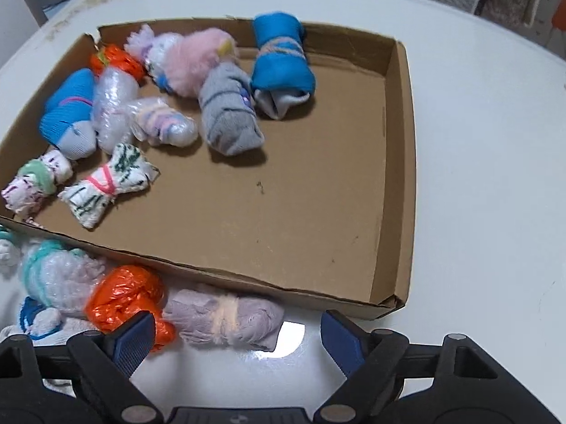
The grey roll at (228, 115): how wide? about 36 mm
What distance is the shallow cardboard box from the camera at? about 173 mm
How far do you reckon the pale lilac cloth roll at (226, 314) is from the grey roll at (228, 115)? about 123 mm
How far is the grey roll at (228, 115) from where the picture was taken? about 207 mm
